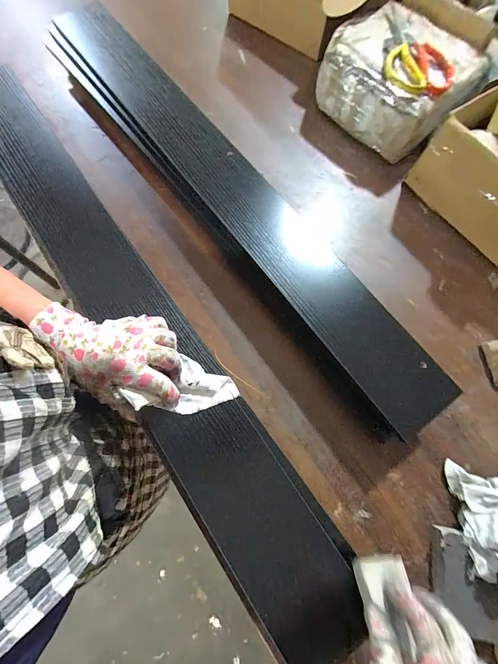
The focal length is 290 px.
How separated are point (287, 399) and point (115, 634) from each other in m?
1.19

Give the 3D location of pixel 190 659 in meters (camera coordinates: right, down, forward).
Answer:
(-0.199, 1.109, 0.977)

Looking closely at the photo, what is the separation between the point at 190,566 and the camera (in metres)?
1.02

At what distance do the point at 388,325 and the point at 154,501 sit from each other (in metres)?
0.53

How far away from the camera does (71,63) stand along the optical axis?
53.9 centimetres

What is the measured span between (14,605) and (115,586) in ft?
3.83

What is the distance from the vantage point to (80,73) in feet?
1.77

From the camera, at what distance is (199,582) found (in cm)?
101.1

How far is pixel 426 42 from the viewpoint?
0.47 m

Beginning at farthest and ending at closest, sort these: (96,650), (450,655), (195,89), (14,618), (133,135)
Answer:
1. (96,650)
2. (195,89)
3. (133,135)
4. (450,655)
5. (14,618)

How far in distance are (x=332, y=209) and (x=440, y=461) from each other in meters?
0.42

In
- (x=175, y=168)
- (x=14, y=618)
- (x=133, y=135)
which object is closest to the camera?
(x=14, y=618)

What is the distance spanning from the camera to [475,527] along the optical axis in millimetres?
356

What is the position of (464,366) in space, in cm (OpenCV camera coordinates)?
(31.6, 5.0, 43.8)

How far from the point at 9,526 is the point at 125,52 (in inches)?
27.86

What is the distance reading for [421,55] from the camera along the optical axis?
0.46 metres

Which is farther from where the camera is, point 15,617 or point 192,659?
point 192,659

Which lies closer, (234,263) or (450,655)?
(450,655)

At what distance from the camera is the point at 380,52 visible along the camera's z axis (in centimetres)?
46.0

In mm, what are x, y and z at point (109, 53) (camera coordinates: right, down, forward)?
(-258, -512, 525)

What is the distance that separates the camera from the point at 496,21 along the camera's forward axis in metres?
0.46

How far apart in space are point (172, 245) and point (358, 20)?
0.49 m

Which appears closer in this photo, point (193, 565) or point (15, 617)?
point (15, 617)
